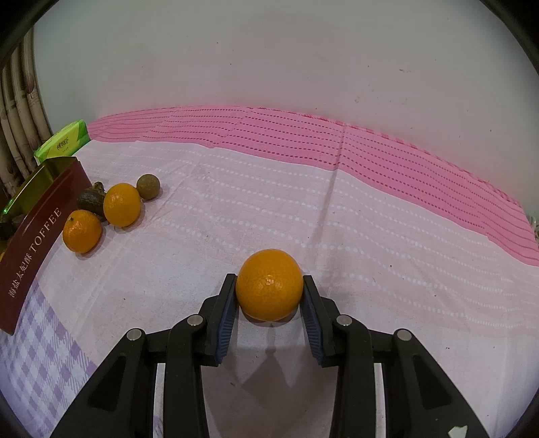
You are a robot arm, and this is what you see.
(1) How wide does the hand have to open to take the orange at (269, 284), in centimetres? Tell me briefly.
Solution: Approximately 3 cm.
(2) Which one is farther, camera-wise: the bench at (303, 208) or the orange at (269, 284)? Tell me briefly.
Solution: The bench lies farther out.
